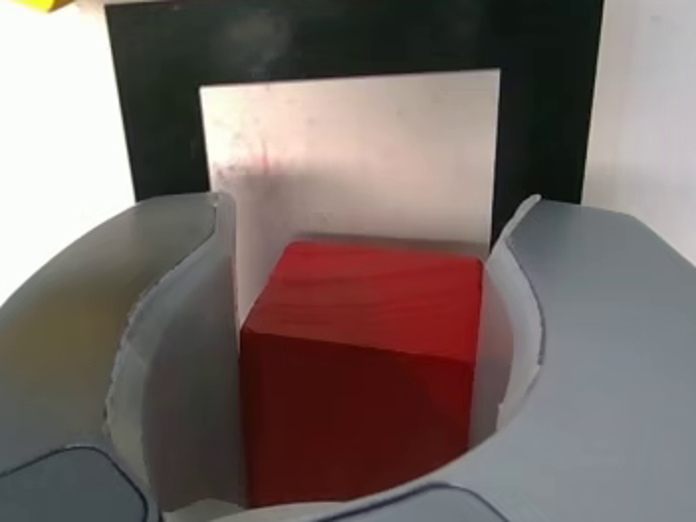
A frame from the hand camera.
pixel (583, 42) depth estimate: 0.157 m
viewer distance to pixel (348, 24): 0.156 m
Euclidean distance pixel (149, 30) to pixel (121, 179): 0.034 m
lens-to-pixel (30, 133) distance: 0.166 m
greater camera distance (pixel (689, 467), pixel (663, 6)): pixel (663, 6)
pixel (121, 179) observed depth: 0.171 m
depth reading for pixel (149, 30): 0.156 m
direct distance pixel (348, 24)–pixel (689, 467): 0.112 m
